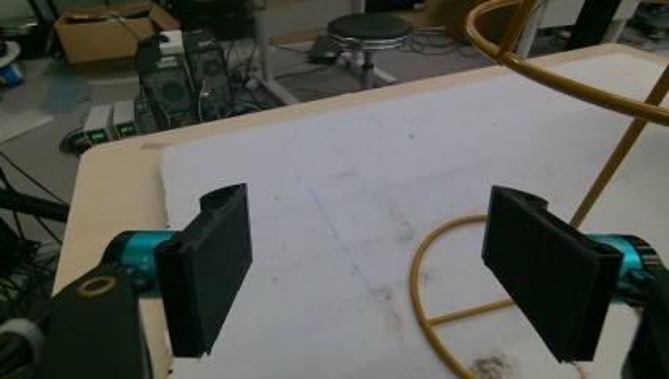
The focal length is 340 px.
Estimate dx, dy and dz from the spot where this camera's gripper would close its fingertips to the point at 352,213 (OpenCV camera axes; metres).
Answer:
(0.007, 0.014, 0.198)

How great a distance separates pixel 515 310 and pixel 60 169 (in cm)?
178.4

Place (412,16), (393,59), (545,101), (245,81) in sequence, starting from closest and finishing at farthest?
(545,101), (245,81), (393,59), (412,16)

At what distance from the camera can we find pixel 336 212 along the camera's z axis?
1.029 feet

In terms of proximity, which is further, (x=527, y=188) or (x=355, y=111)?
(x=355, y=111)

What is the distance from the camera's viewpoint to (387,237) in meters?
0.291

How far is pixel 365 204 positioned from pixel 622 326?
0.672 ft

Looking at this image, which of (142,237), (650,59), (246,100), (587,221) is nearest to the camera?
(142,237)

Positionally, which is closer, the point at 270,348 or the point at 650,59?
the point at 270,348

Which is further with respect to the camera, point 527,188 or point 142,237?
point 527,188

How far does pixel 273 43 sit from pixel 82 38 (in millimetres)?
1170

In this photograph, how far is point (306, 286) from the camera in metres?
0.255

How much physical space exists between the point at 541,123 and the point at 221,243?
0.464 metres

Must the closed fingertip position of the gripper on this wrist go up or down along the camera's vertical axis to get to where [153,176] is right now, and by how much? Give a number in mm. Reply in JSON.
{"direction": "up", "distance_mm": 23}

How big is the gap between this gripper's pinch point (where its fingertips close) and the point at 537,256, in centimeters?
5.1

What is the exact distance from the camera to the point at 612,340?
223 millimetres

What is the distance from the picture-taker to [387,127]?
1.394 feet

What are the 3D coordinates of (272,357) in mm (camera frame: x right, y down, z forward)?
(-40, 106, 216)

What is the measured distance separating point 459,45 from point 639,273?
2839mm

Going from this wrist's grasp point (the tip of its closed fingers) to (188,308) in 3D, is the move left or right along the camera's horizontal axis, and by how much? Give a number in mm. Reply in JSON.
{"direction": "left", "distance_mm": 39}

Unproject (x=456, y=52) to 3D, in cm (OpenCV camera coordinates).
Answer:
(86.2, -96.7, 241.3)

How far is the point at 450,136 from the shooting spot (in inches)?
16.06

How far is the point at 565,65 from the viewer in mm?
578

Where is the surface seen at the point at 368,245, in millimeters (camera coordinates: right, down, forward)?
(28, 46, 284)

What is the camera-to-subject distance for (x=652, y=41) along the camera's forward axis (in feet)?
7.383

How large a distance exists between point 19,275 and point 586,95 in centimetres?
126.5

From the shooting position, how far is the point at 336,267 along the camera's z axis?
0.879ft
